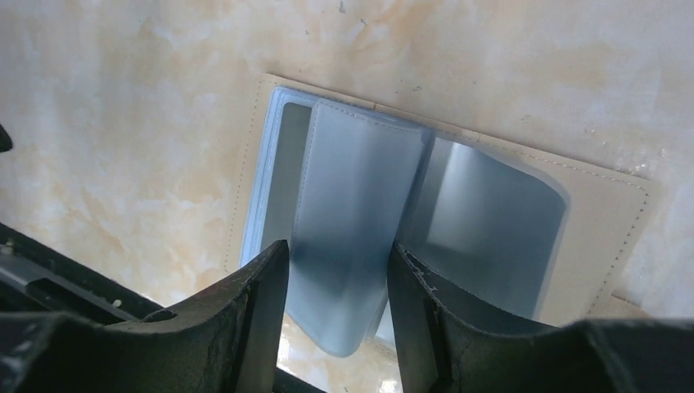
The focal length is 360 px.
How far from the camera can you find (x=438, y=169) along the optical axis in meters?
0.14

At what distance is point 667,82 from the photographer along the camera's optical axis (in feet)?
0.36

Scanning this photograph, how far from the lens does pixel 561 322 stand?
0.431 ft

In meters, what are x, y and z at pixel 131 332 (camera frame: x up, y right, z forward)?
(-0.015, -0.024, 0.039)

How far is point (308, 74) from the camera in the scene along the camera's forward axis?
15.6cm

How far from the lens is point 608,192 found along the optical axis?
12.0cm

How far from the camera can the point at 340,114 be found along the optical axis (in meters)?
0.13

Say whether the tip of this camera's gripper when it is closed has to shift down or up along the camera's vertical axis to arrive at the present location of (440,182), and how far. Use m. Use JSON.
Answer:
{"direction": "up", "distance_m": 0.027}

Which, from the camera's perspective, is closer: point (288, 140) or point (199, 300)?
point (199, 300)

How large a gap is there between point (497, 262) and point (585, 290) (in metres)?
0.03

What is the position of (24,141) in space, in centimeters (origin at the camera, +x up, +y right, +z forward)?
(4.0, -22.5, 24.3)

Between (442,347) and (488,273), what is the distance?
8.0 cm

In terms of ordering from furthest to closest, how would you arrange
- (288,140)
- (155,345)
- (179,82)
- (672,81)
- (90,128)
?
1. (90,128)
2. (179,82)
3. (288,140)
4. (672,81)
5. (155,345)

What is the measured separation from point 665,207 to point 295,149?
13.9 cm

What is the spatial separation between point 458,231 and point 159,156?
16.3cm

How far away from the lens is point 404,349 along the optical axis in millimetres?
106

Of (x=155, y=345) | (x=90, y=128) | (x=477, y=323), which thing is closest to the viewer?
(x=155, y=345)

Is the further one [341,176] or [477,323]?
[341,176]

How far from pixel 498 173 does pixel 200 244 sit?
0.510ft

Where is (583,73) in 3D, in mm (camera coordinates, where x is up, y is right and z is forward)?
(42, 80, 118)

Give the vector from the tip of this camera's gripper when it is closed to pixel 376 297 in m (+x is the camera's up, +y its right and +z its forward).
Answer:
(-0.021, 0.016, 0.001)

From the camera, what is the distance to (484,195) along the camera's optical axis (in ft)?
0.44

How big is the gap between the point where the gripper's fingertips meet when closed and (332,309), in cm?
2.6

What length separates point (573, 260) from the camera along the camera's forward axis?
12.7cm

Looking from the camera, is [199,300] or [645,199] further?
[645,199]

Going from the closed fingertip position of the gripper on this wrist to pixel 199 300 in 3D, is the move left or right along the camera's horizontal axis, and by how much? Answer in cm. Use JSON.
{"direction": "left", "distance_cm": 3.2}

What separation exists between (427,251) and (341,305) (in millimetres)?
42
